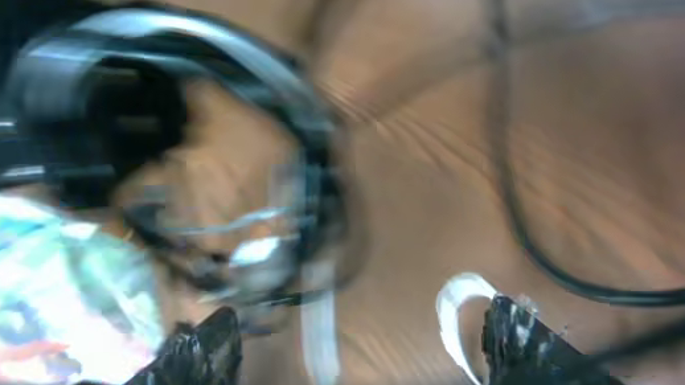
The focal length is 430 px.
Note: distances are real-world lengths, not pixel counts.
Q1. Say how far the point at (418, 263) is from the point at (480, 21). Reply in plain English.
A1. I'd say 0.288 metres.

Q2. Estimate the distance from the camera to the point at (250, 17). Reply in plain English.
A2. I'd estimate 0.864 metres.

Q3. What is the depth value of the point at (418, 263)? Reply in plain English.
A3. Close to 0.399 metres.

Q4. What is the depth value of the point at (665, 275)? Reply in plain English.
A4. 0.259 metres, roughly.

